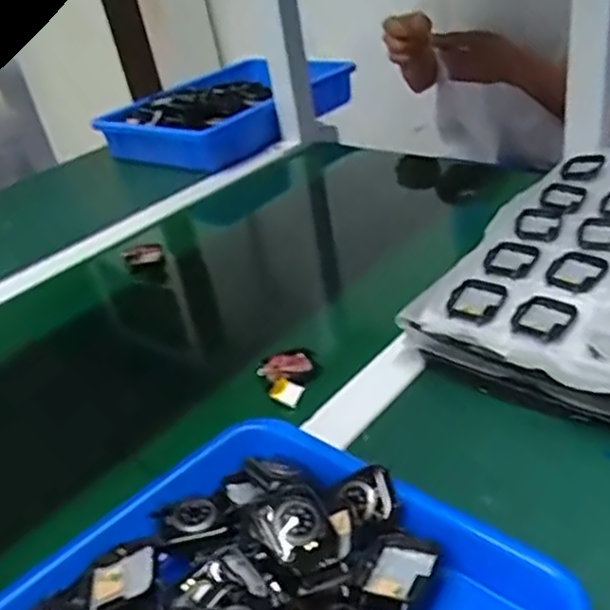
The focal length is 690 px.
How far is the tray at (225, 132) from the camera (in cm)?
103.2
